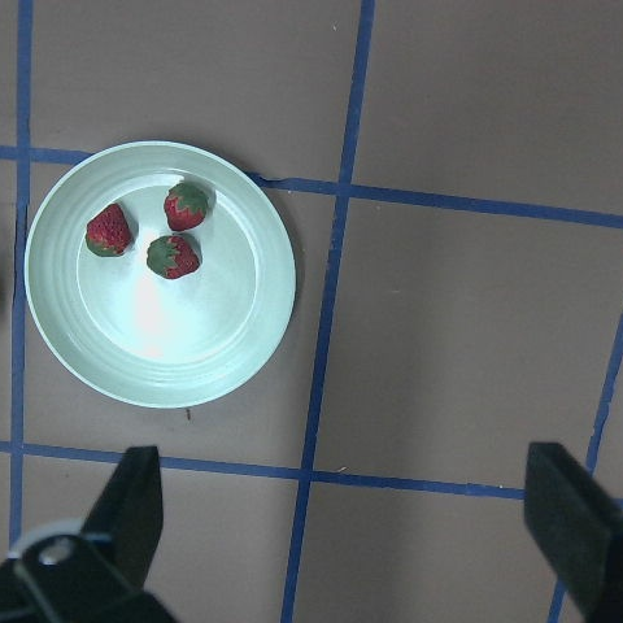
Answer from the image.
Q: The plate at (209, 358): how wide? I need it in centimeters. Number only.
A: 19.8
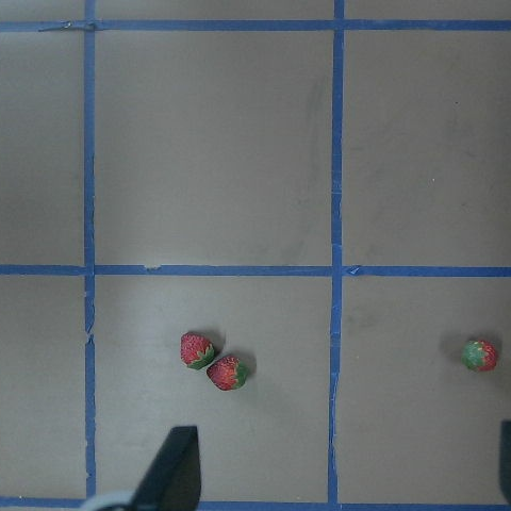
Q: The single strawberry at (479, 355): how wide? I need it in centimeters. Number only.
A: 3.3
